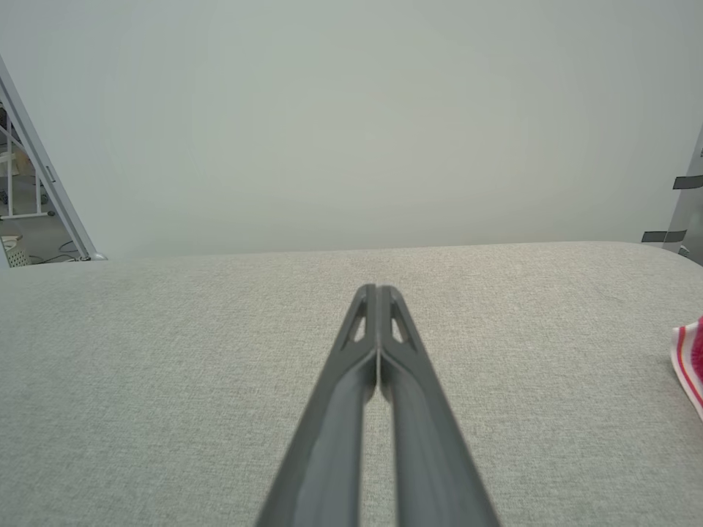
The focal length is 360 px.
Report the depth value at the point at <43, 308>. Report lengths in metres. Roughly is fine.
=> 0.42
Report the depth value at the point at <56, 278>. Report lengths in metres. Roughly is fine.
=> 0.49
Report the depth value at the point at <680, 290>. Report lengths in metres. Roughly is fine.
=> 0.34
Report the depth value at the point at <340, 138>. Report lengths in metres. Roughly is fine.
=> 0.61
